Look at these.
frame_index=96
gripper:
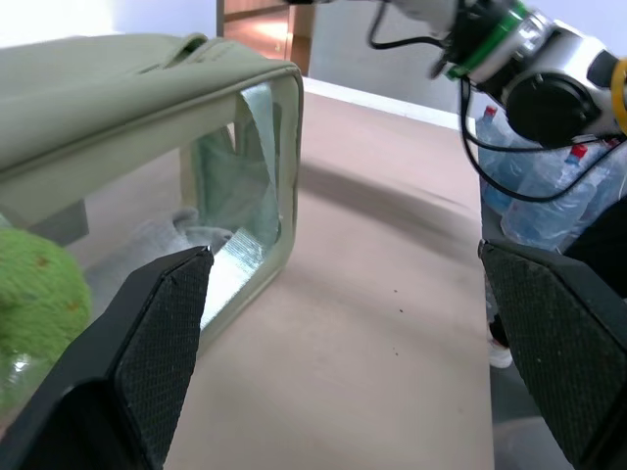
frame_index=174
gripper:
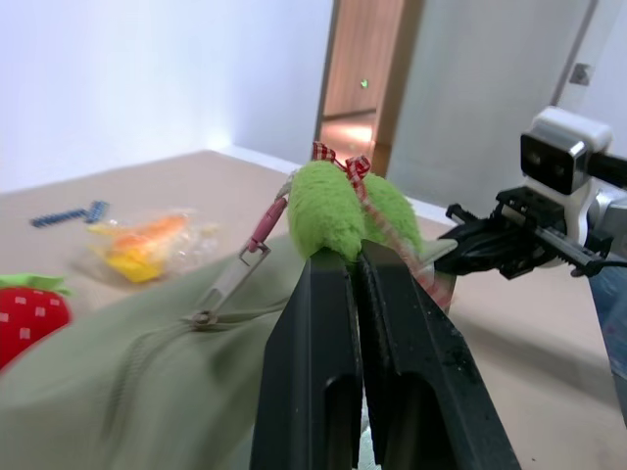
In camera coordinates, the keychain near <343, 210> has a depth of 9.6 centimeters.
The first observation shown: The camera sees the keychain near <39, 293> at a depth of 10.7 centimeters.
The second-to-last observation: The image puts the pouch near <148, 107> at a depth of 14.7 centimeters.
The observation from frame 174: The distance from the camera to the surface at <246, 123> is 99.6 centimeters.
